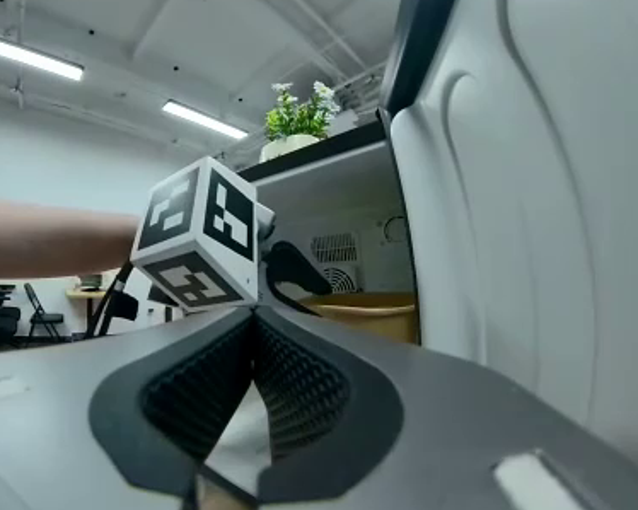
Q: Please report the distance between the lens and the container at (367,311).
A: 270 mm
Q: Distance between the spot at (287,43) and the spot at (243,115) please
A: 1374 mm
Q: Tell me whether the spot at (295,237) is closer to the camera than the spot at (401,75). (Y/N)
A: N
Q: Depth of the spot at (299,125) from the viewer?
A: 395 mm
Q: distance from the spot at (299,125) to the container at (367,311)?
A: 308 mm
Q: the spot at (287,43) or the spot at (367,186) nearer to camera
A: the spot at (367,186)
